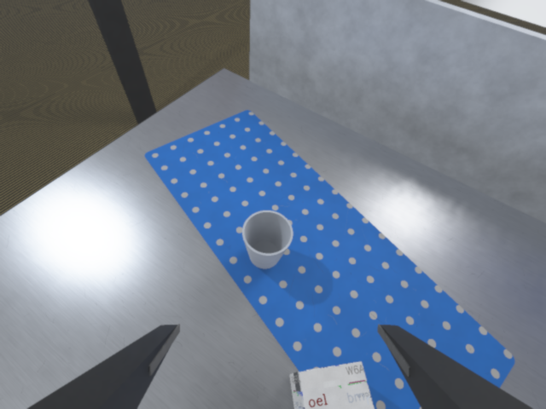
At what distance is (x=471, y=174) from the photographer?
70.5 centimetres

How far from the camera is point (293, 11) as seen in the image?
0.68 m

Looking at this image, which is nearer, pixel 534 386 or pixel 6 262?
pixel 534 386

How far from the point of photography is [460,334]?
41.8cm

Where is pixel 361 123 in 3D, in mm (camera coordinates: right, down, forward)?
(247, -228, 782)

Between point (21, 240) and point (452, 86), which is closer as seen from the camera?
point (21, 240)

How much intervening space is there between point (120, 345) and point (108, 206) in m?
0.23

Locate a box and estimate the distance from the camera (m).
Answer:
(331, 388), 0.302 m

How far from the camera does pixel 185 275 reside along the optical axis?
0.43 m

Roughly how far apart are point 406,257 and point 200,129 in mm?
481

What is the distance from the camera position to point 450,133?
0.67 meters

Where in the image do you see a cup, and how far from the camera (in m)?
(266,238), 0.466 m

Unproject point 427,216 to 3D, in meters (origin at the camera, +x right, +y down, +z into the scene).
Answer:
(0.296, 0.022, 0.536)

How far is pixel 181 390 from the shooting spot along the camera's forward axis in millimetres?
353

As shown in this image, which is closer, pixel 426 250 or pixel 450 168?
pixel 426 250

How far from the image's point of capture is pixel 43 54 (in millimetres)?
2132

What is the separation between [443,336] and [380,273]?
12.0cm

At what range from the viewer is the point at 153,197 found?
0.51m

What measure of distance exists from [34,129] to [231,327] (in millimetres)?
2006
